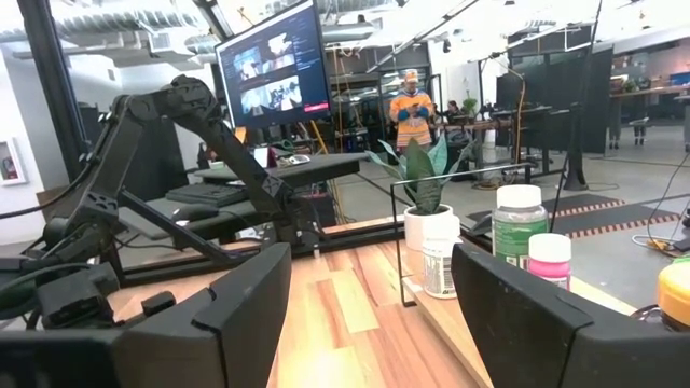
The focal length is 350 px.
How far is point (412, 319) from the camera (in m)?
0.462
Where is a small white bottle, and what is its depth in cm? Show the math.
Location: (442, 235)
Edges: (442, 221), (442, 298)
Span in pixels = 298 - 221 = 77 px
Real span ≈ 9.4 cm
Distance = focal length · real span / span in pixels = 350 · 9.4 / 77 = 42.7 cm
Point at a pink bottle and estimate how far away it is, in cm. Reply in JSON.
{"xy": [550, 244], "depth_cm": 35.0}
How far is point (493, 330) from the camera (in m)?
0.082
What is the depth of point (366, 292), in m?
0.551
